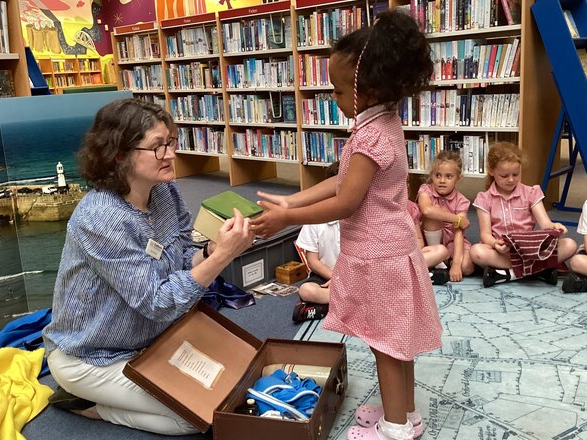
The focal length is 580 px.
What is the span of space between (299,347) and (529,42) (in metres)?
2.97

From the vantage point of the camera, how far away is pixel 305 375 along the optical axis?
7.02 feet

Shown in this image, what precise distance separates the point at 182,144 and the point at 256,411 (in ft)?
18.6

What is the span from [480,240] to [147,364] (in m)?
2.53

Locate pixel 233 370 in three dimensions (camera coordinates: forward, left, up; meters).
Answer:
(2.15, 0.22, -0.56)

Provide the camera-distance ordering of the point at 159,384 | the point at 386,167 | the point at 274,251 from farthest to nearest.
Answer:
the point at 274,251 → the point at 159,384 → the point at 386,167

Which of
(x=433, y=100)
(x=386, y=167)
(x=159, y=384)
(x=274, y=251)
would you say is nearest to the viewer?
(x=386, y=167)

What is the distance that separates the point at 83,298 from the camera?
1963 mm

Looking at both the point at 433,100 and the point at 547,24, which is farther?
the point at 433,100

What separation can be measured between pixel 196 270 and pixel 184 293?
8cm

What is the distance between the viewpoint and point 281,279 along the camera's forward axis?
138 inches

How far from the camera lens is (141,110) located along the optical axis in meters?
1.93

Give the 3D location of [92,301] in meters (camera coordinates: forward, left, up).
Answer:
(1.96, 0.69, -0.28)

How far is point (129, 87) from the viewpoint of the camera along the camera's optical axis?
308 inches

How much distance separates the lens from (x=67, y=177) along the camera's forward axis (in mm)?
3221

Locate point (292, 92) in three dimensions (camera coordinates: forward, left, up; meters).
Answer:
(5.73, 0.01, 1.27)

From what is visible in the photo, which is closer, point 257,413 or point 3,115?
point 257,413

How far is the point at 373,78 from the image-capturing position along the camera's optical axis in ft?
5.08

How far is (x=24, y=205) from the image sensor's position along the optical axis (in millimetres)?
3066

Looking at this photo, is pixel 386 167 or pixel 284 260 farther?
pixel 284 260

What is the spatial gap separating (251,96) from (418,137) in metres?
2.05

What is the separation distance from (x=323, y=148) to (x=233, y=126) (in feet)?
4.64

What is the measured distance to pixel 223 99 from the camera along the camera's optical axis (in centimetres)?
638
